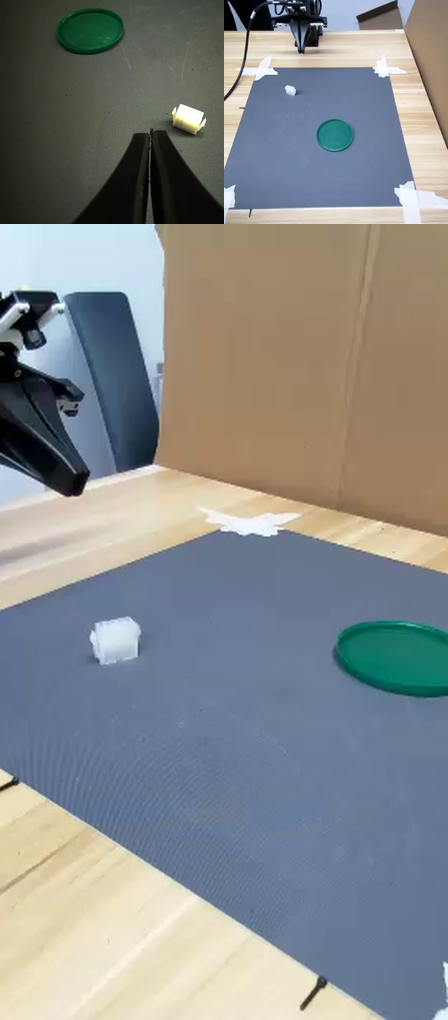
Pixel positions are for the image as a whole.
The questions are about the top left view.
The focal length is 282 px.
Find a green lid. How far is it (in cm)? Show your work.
Pixel: (90, 31)
Edges: (56, 31), (123, 31)
Span in pixels = 123 − 56 = 67 px
True span ≈ 7.6 cm
Distance from the camera = focal length × true span / span in pixels = 282 × 7.6 / 67 = 32.0 cm
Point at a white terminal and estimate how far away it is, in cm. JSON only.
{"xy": [188, 119], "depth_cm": 23.5}
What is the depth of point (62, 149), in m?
0.244
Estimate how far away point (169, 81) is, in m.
0.288
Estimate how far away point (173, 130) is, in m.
0.256
